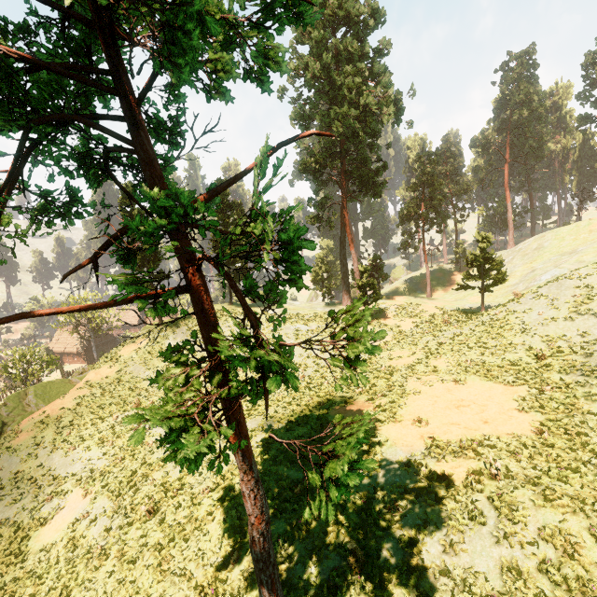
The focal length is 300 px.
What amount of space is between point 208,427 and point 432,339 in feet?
79.5

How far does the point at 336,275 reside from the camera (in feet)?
222

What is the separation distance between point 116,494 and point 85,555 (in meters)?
2.76

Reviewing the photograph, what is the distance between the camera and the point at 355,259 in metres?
38.1

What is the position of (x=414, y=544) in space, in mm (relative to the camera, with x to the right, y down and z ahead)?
(3571, 7559, 9180)

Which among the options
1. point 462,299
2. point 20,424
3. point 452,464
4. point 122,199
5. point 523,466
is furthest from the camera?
point 462,299

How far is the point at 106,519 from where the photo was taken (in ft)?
48.6

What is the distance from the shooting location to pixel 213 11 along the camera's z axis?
357 centimetres

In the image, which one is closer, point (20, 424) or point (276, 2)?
point (276, 2)

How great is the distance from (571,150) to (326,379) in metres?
88.3

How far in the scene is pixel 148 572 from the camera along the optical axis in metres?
11.5

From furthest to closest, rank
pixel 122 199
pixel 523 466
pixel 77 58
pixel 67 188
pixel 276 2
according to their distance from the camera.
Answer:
pixel 122 199
pixel 523 466
pixel 67 188
pixel 77 58
pixel 276 2

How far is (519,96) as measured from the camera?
175 ft

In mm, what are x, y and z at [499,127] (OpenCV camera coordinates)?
(41143, -35033, 61094)

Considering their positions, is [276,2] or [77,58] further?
[77,58]

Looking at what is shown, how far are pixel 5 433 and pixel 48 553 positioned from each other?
13513 millimetres

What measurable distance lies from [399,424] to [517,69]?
72049 millimetres

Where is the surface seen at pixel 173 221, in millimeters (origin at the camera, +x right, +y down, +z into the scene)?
(-1670, -1032, 4004)

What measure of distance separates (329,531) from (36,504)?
17.4 meters

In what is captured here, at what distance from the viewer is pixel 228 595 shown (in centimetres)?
982

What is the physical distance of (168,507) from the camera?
13.8 metres

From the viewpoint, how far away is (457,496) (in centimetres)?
988

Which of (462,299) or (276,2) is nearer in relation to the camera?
(276,2)
